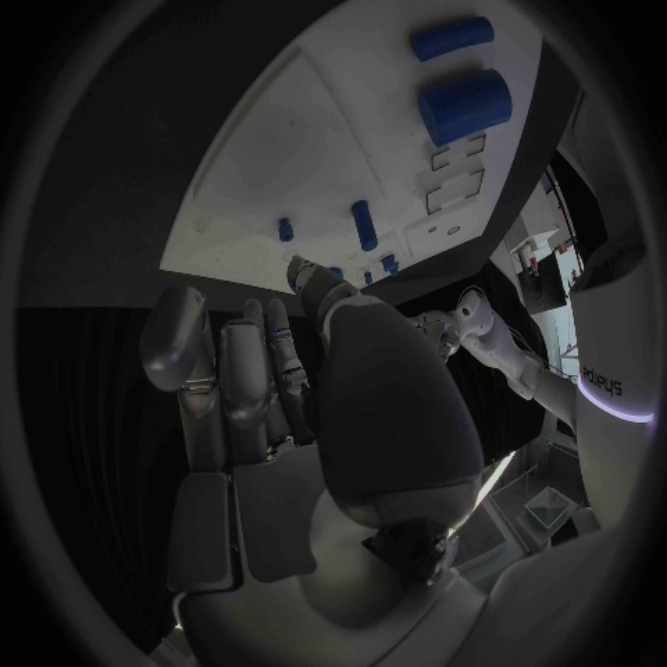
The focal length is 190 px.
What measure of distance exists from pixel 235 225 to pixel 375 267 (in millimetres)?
253

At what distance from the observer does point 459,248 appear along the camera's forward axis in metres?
0.347

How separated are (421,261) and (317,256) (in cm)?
26.2

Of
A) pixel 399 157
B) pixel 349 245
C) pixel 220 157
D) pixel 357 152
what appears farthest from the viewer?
pixel 349 245

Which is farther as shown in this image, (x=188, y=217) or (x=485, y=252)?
(x=485, y=252)

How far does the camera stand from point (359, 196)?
0.149 m

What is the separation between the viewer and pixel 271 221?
149 mm

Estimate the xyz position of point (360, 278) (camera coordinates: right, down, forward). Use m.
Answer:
(0.065, -0.088, 0.369)

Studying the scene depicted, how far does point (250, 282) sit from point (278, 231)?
0.404 feet

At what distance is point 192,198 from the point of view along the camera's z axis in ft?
0.368

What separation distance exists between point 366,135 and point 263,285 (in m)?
0.228

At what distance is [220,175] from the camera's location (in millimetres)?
91

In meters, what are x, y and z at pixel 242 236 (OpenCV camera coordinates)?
(-0.088, -0.078, 0.170)

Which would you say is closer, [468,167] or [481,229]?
[468,167]

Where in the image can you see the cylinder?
(466,104)

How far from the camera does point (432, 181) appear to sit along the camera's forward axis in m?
0.137

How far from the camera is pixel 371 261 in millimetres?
307

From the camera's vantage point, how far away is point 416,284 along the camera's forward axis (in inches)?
20.74
